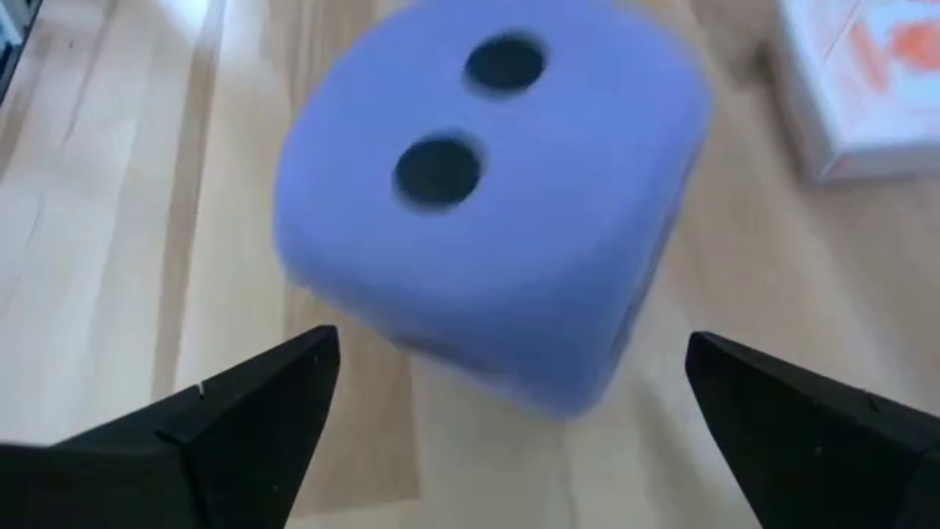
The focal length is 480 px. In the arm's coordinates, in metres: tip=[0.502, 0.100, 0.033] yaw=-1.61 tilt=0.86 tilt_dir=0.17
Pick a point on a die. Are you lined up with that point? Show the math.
Die: pixel (485, 193)
Going straight down, the gripper lands at: (516, 347)
Gap right in the image ~ 0.001 m
Gap up in the image ~ 0.018 m
Image right, in the arm's axes = (cos(yaw), sin(yaw)) = (cos(-1.61), sin(-1.61)) = (-0.039, -0.999)
Image up, in the arm's axes = (-sin(yaw), cos(yaw)) = (0.999, -0.039)
Move = gap right * image right + gap up * image up = 0.001 * (-0.039, -0.999) + 0.018 * (0.999, -0.039) = (0.018, -0.002) m
New position = tip + move = (0.502, 0.100) + (0.018, -0.002) = (0.520, 0.098) m
Distance to move = sqrt(0.018**2 + (-0.002)**2) = 0.018 m
Lined up (within 0.02 m)? 0.018 < 0.02, so yes
